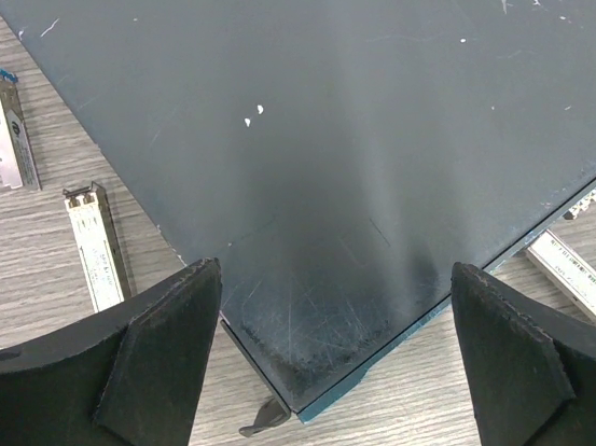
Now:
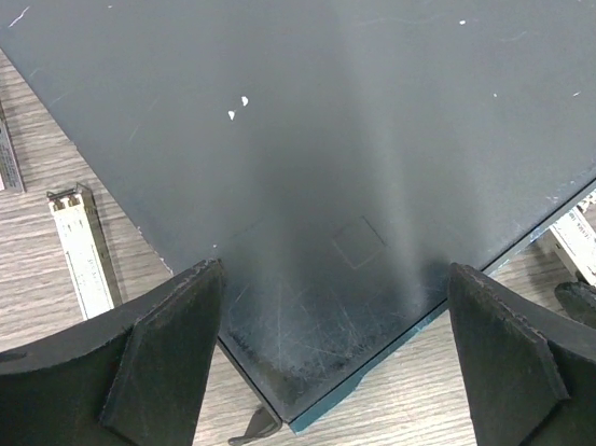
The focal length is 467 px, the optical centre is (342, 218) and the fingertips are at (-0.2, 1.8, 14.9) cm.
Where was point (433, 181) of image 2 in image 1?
[434, 187]
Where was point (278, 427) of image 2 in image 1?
[287, 417]
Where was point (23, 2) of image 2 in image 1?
[53, 14]
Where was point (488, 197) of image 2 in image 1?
[486, 202]
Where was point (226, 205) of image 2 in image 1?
[241, 205]
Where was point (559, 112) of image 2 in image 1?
[551, 125]
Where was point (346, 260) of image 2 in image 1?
[353, 259]
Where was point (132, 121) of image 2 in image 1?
[152, 124]
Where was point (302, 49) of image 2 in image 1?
[312, 63]
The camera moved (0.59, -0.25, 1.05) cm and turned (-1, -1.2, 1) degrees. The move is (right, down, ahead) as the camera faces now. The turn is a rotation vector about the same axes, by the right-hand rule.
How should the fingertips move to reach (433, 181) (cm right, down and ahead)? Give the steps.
Match in image 1: (434, 187)
Lens distortion: small
Corrected for the turn = (434, 187) rotated by (1, 1.2, -1) degrees = (444, 177)
Disparity in x = 444 - 433 = 11 px
Pixels from centre = 444 - 342 = 102 px
Depth = (focal length · move right - pixels from centre · move ahead) / disparity = (467 · 0.59 - 102 · 1.05) / 11 = (275.53 - 107.1) / 11 = 168.43 / 11 = 15.3 cm
Right of the camera = (x - centre x) · depth / focal length = (433 - 342) · 15.3 / 467 = 3.0 cm
Down from the camera = (y - centre y) · depth / focal length = (181 - 218) · 15.3 / 467 = -1.2 cm
Offset = (right, down, depth) - fingertips = (3.0, -1.2, 15.3) - (-0.2, 1.8, 14.9) = (3.2, -3.0, 0.4) cm
Would the fingertips close on that exact spot? no
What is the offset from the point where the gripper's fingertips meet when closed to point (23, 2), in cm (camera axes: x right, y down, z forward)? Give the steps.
Match in image 1: (53, 14)
Lens distortion: small
Corrected for the turn = (53, 14) rotated by (1, 1.2, -1) degrees = (61, 12)
Disparity in x = 61 - 23 = 38 px
Pixels from centre = 61 - 342 = -281 px
Depth = (focal length · move right - pixels from centre · move ahead) / disparity = (467 · 0.59 - (-281) · 1.05) / 38 = (275.53 - (-295.05)) / 38 = 570.58 / 38 = 15.0 cm
Right of the camera ≈ -10.4 cm
Down from the camera ≈ -7.0 cm
Offset = (right, down, depth) - fingertips = (-10.4, -7.0, 15.0) - (-0.2, 1.8, 14.9) = (-10.2, -8.8, 0.1) cm
Would the fingertips close on that exact spot? no
